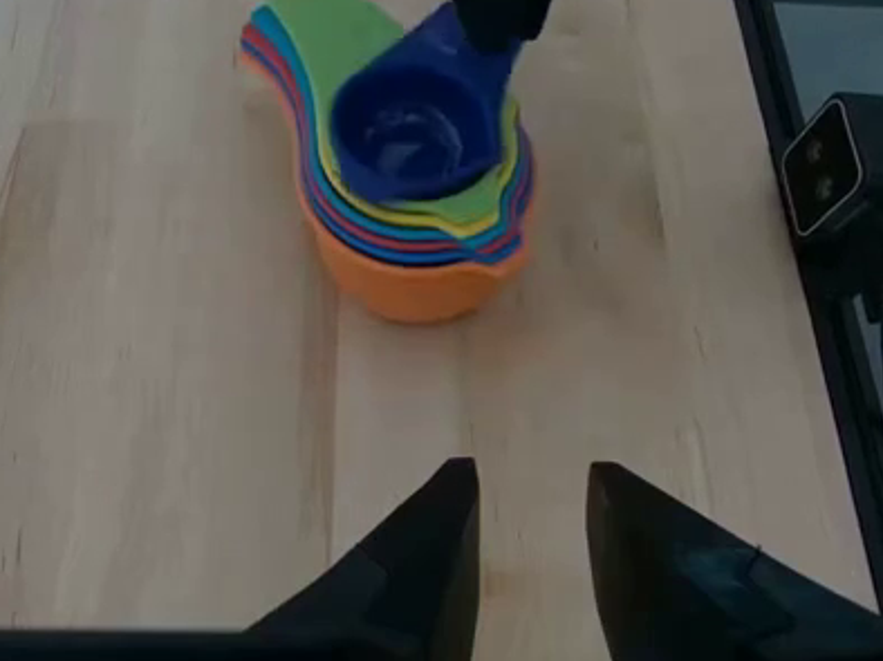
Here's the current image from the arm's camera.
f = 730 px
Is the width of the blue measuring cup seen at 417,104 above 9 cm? no
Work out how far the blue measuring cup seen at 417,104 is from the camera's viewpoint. Approximately 24.9 cm.
